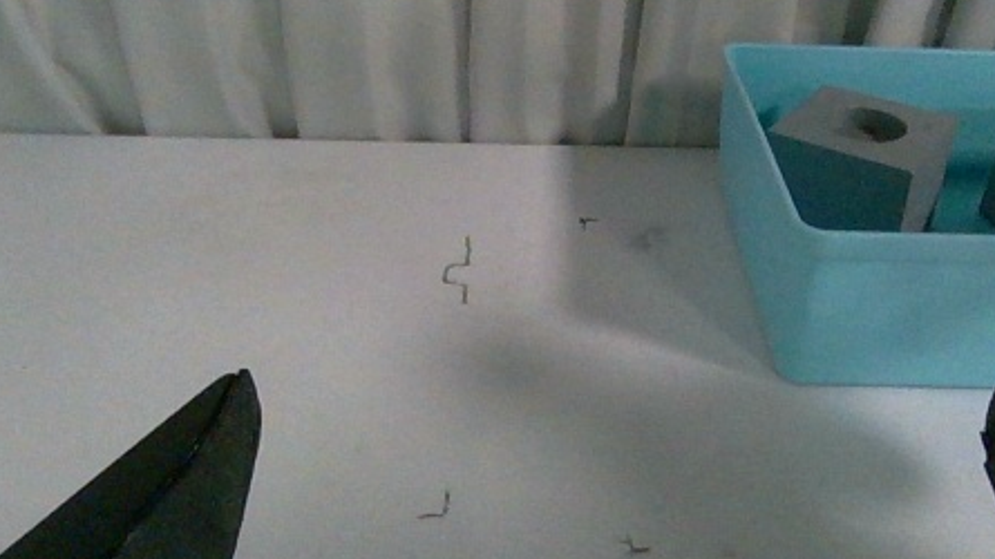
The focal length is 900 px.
How far does the blue box located at column 953, row 305 sit from the gripper fingertips? Answer: It measures 39.2 centimetres.
